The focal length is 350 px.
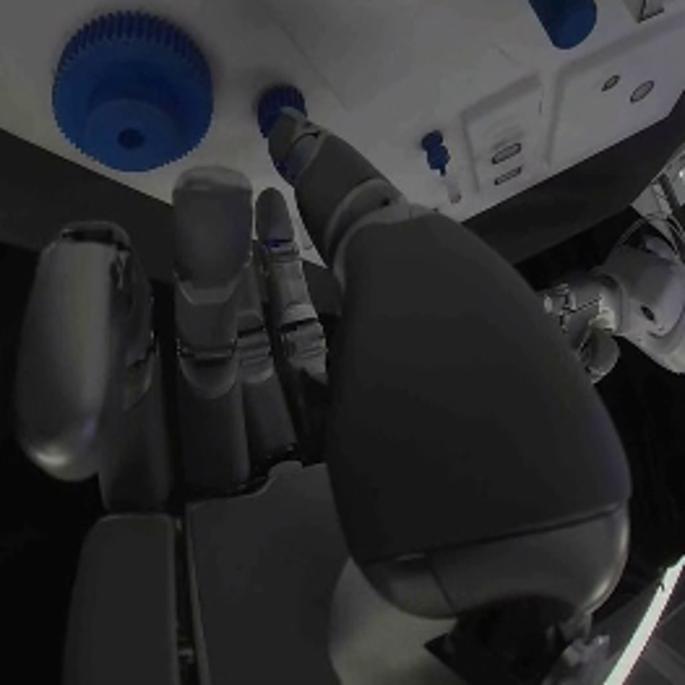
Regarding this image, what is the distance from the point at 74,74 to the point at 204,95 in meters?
0.047

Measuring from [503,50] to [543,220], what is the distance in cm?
35.2

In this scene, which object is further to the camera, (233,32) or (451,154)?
(451,154)

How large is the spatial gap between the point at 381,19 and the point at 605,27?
5.66 inches

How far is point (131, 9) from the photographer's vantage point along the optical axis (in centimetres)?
7.7

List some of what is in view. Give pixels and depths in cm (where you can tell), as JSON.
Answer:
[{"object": "blue gear", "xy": [134, 89], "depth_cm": 8.8}, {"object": "small blue peg", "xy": [274, 105]}]

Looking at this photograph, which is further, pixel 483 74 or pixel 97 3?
pixel 483 74

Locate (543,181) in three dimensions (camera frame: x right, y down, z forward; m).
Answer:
(0.202, -0.123, 0.299)

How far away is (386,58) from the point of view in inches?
4.40

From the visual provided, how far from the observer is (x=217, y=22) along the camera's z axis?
0.092 m

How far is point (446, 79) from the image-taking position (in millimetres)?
147

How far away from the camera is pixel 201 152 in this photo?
15.1cm

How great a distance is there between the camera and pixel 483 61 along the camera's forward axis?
13.9 cm

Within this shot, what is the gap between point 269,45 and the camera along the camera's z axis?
108 millimetres

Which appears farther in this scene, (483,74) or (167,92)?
(483,74)

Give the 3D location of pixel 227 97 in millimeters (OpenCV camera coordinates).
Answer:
(-49, -79, 125)

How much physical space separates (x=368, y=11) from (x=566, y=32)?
6.2 cm

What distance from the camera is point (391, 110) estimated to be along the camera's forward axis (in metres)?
0.161
